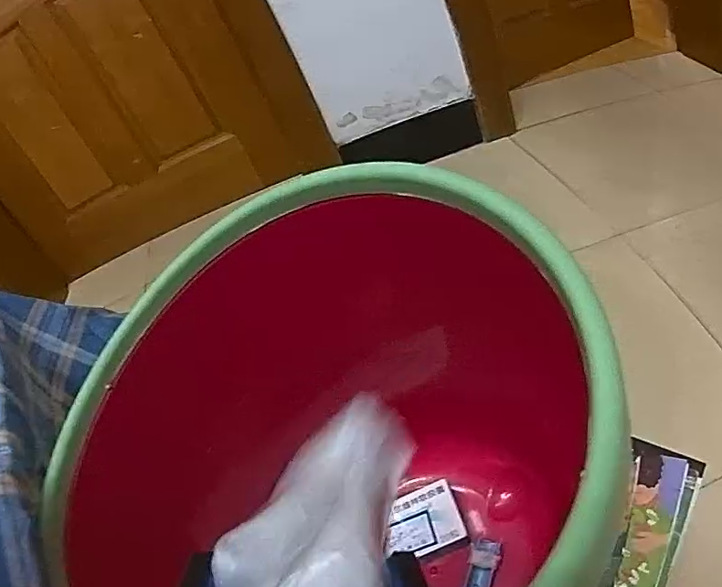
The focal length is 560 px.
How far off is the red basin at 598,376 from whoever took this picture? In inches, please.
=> 6.1 inches.
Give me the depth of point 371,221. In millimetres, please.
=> 263 millimetres.
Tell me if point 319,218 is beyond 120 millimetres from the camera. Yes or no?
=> Yes.
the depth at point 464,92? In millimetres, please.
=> 1286 millimetres.
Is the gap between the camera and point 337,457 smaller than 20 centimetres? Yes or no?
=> Yes.
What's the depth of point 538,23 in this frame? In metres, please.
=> 1.508 metres.
